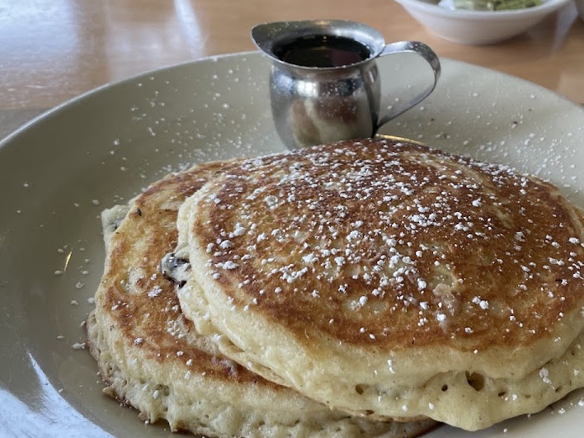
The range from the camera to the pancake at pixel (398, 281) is 0.306 m.
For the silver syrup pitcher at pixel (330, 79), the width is 0.082 m.
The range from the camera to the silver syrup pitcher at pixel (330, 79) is 0.408 m.
